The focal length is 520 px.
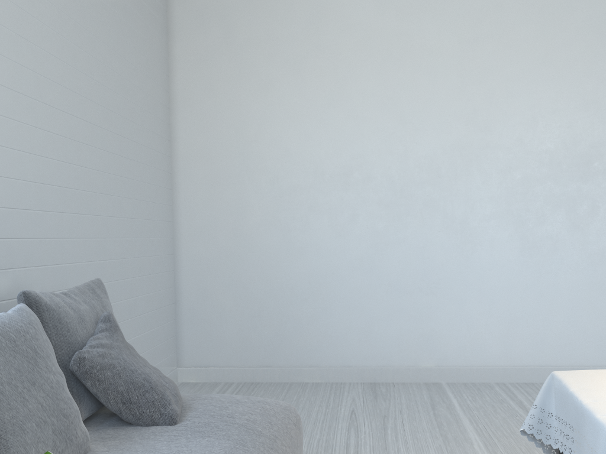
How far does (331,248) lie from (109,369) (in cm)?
274

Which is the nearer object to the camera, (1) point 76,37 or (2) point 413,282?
(1) point 76,37

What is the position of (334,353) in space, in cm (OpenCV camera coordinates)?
(28, 103, 462)

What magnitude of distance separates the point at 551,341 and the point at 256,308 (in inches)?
100

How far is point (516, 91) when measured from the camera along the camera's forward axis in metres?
4.46

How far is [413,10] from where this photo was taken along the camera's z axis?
456 centimetres

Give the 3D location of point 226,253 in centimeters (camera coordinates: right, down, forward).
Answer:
(-69, 15, 473)

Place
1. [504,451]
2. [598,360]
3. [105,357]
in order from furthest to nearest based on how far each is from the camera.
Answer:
[598,360]
[504,451]
[105,357]

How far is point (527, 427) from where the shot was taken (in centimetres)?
199

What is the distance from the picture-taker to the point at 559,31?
442 cm

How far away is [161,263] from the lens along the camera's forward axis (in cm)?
450

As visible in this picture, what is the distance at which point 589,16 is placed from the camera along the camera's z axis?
4.40 meters

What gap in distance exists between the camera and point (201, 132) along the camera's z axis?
4.76 metres

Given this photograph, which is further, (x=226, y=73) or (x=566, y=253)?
(x=226, y=73)

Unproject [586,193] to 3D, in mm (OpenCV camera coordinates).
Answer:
(2378, -365, 4397)

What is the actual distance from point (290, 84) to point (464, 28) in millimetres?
1572

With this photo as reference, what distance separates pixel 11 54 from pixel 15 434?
194 centimetres

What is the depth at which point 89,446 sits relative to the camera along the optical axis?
6.11 ft

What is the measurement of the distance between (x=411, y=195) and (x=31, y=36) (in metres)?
3.05

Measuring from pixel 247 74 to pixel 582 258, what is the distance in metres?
3.29

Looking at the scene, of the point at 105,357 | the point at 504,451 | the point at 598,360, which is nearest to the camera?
the point at 105,357

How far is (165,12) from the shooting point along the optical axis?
476 centimetres

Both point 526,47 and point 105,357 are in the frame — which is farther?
point 526,47
